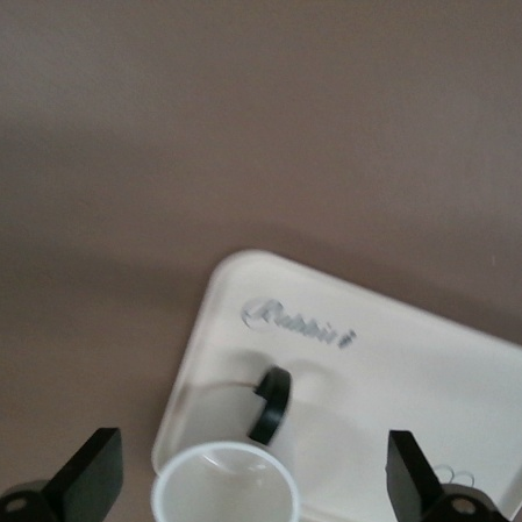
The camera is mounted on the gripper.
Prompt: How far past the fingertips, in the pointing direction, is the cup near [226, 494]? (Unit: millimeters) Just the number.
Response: 173

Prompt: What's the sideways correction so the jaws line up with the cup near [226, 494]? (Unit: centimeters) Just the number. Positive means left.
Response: 3.4

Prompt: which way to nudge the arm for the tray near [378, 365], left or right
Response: right

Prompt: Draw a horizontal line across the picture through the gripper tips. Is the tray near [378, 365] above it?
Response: yes

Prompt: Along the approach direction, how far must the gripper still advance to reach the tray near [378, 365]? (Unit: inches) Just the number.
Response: 7.4

